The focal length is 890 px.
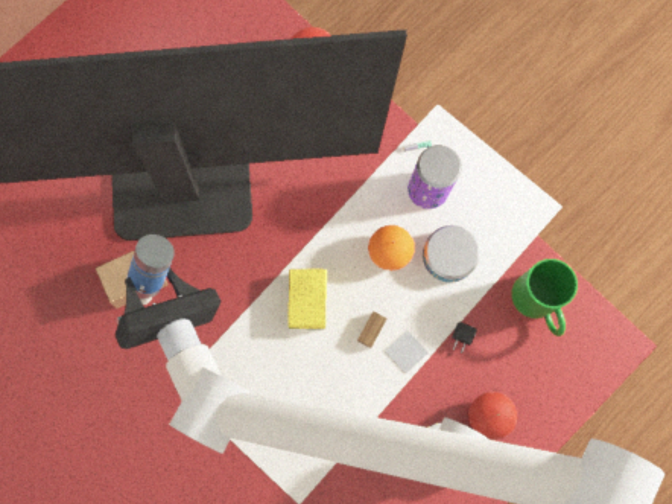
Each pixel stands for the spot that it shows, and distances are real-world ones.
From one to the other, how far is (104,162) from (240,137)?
208 millimetres

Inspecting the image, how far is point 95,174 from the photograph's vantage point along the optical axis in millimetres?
1305

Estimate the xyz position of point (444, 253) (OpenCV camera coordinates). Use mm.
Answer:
(165, 2, 1361)

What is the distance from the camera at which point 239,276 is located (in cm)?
137.8

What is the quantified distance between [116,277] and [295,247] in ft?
0.921

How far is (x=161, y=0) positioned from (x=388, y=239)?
1.857ft

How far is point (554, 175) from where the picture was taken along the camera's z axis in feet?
7.945

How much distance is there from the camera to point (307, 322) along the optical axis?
1.331m

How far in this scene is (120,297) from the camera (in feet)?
4.297

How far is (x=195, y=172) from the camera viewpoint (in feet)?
4.603

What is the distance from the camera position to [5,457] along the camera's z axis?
1.303 m

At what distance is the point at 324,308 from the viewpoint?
133.7 centimetres

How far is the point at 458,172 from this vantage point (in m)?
1.299

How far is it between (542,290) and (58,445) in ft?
2.535

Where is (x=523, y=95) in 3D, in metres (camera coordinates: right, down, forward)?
(0.513, -0.429, 2.471)

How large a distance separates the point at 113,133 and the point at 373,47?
0.379 meters

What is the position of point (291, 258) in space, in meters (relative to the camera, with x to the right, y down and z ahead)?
(-0.070, 0.009, 1.387)

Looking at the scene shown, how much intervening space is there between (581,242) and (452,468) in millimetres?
1634
